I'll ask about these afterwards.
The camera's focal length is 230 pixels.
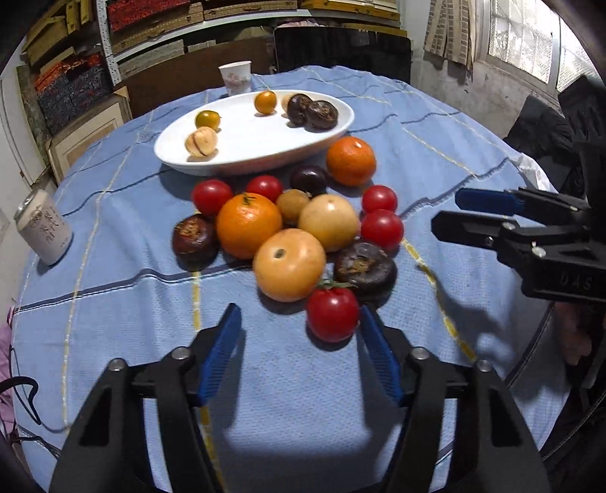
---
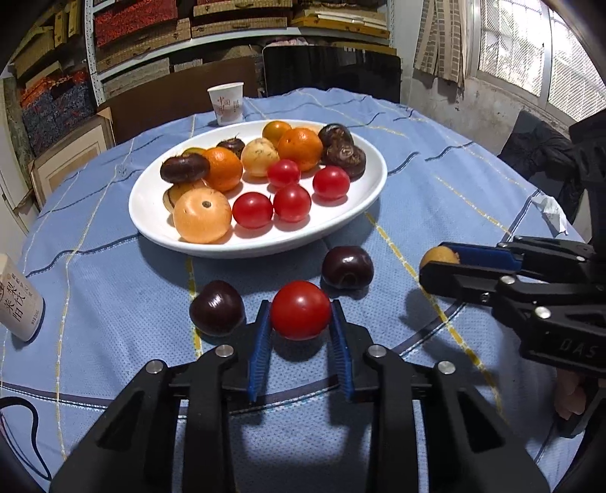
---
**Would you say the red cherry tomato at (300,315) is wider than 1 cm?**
Yes.

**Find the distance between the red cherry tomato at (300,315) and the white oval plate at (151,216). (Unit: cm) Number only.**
16.1

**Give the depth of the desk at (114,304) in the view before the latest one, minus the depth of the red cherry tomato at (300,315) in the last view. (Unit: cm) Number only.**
4.0

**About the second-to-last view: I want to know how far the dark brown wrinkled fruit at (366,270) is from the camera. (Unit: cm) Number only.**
13.3

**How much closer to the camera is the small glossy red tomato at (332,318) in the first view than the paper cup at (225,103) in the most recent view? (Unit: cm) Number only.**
25.2

